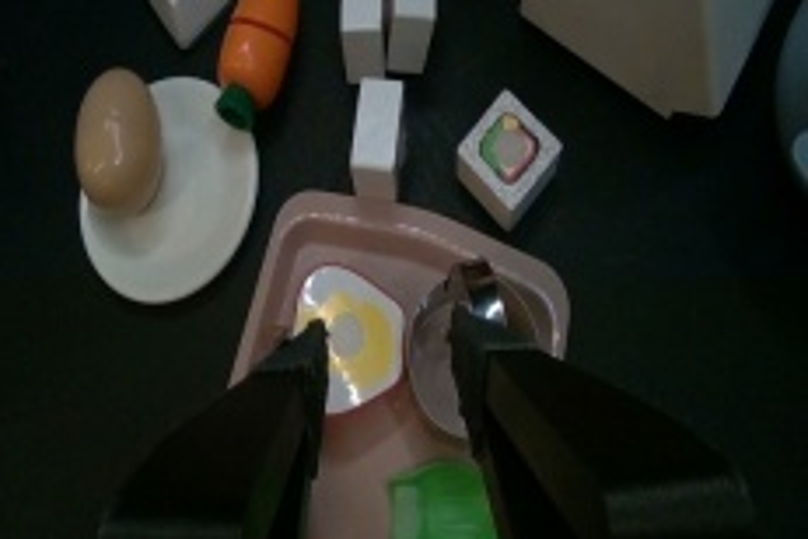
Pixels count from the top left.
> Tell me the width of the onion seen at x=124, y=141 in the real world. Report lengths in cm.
3.6 cm
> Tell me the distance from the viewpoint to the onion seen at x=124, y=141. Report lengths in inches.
9.6 in
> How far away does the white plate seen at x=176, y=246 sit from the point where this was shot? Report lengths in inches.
10.6 in
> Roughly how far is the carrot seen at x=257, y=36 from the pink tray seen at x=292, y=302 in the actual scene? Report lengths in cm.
9.6 cm
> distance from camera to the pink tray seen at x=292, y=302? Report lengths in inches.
10.3 in
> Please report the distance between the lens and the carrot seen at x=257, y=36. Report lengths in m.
0.260 m
